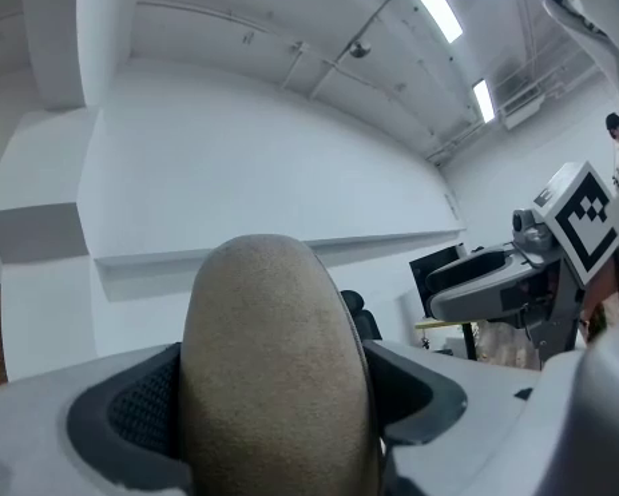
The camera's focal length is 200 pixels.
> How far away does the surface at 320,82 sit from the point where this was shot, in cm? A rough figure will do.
Close to 169 centimetres.
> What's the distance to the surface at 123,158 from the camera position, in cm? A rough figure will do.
63 centimetres.
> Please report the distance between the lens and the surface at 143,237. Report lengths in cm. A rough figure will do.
Somewhere near 61 centimetres.
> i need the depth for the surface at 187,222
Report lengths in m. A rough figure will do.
Depth: 0.74 metres.
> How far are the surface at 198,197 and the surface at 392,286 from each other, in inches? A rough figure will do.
Close to 64 inches.
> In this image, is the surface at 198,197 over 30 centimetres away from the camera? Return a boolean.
true
